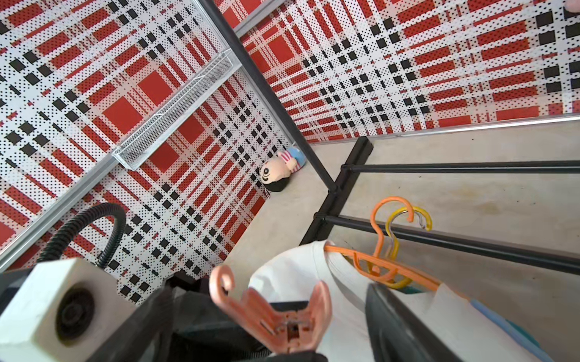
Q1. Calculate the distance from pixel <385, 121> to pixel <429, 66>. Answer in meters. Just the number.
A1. 0.203

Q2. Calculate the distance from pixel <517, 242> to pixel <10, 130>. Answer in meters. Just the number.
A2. 0.962

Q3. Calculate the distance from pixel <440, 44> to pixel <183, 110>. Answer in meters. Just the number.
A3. 0.642

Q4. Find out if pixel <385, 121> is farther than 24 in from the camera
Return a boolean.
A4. true

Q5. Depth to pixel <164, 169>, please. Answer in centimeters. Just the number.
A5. 71.2

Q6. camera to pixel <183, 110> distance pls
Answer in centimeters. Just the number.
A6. 69.0

